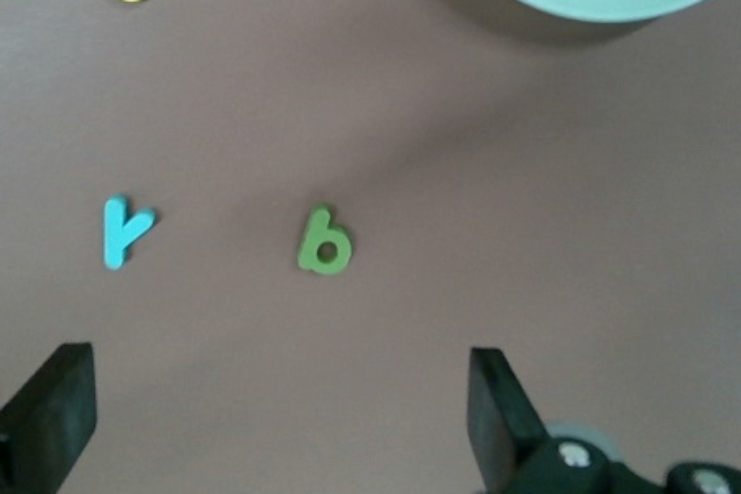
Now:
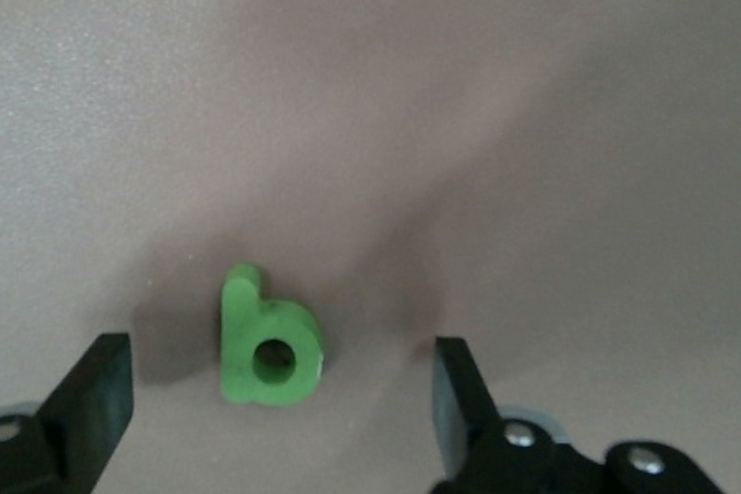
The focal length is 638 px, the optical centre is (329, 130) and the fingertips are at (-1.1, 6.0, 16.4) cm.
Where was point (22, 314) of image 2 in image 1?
[204, 203]
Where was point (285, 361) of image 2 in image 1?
[332, 253]
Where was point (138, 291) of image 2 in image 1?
[267, 204]
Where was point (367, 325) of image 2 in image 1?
[375, 242]
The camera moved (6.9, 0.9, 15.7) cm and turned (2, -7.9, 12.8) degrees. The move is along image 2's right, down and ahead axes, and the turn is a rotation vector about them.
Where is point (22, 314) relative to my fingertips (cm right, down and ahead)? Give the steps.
Same point in image 1: (204, 203)
Lens distortion: small
With the camera's turn undone = (204, 203) rotated by (-2, 7.9, -12.8) degrees = (314, 240)
Parallax in x = 314 − 22 = 292 px
Pixels from centre = 314 − 329 = -15 px
Depth = (focal length × move right − pixels from centre × move ahead) ÷ parallax = (638 × 6.9 − (-15) × 15.7) ÷ 292 = (4402.2 − (-235.5)) ÷ 292 = 4637.7 ÷ 292 = 15.9 cm
Right of the camera = (x − centre x) × depth ÷ focal length = (22 − 329) × 15.9 ÷ 638 = -7.7 cm
Down from the camera = (y − centre y) × depth ÷ focal length = (314 − 130) × 15.9 ÷ 638 = 4.6 cm
Offset = (right, down, depth) − fingertips = (-7.7, 4.6, 15.9) − (-1.1, 6.0, 16.4) = (-6.6, -1.4, -0.5) cm
Would the fingertips close on that exact spot? no
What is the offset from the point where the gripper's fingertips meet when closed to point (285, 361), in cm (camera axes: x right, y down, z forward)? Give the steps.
Same point in image 1: (332, 253)
Lens distortion: small
With the camera's turn undone = (332, 253) rotated by (-2, 7.9, -12.8) degrees = (451, 264)
Parallax in x = 451 − 285 = 166 px
Pixels from centre = 451 − 329 = 122 px
Depth = (focal length × move right − pixels from centre × move ahead) ÷ parallax = (638 × 6.9 − 122 × 15.7) ÷ 166 = (4402.2 − 1915.4) ÷ 166 = 2486.8 ÷ 166 = 15.0 cm
Right of the camera = (x − centre x) × depth ÷ focal length = (285 − 329) × 15.0 ÷ 638 = -1.0 cm
Down from the camera = (y − centre y) × depth ÷ focal length = (361 − 130) × 15.0 ÷ 638 = 5.4 cm
Offset = (right, down, depth) − fingertips = (-1.0, 5.4, 15.0) − (-1.1, 6.0, 16.4) = (0.1, -0.6, -1.4) cm
Would the fingertips close on that exact spot? yes
